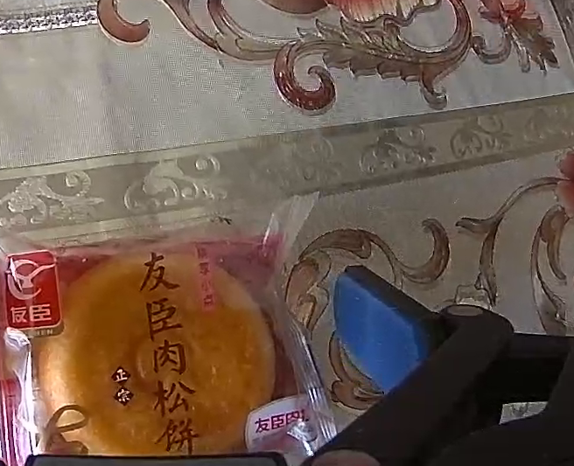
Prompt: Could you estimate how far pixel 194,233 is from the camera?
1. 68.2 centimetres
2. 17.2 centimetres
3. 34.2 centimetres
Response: 2.

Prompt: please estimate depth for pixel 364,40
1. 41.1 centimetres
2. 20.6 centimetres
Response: 2.

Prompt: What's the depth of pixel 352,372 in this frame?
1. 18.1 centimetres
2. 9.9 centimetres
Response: 1.

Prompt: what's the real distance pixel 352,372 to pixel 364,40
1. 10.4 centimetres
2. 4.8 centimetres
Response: 1.

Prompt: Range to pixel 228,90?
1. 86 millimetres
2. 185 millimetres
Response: 2.

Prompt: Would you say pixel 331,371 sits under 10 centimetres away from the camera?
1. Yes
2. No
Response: 2.

